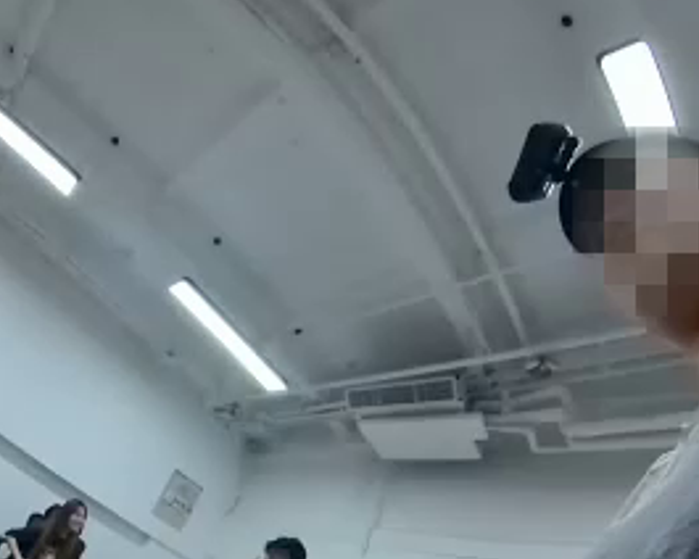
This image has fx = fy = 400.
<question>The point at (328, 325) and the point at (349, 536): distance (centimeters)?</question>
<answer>160.4 cm</answer>
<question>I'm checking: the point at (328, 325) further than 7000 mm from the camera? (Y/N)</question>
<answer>N</answer>
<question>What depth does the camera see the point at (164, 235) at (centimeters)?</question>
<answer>267.4 cm</answer>
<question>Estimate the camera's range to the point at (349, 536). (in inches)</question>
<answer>107.1 in</answer>
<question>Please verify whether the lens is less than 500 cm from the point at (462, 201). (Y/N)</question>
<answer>Y</answer>
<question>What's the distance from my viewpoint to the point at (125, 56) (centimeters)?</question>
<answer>196.0 cm</answer>
